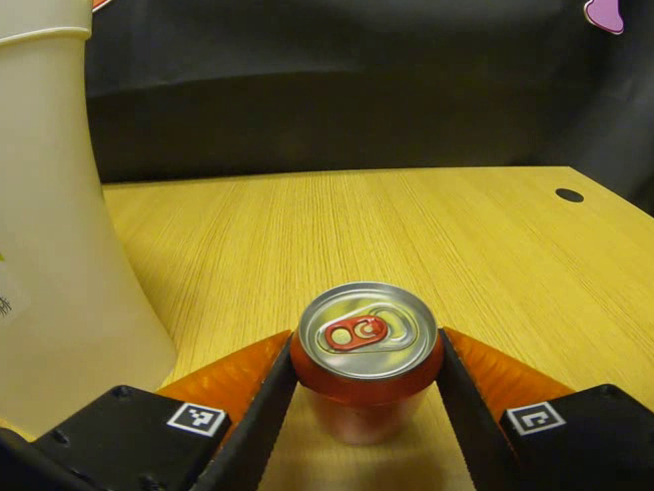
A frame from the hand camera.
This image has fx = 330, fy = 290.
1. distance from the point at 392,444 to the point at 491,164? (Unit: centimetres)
52.7
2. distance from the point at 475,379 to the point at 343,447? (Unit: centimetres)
11.4
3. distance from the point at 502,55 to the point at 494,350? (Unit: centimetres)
46.9
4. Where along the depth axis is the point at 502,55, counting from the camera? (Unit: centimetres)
34.1
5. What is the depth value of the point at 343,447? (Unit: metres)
0.159
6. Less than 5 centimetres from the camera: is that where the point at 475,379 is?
no
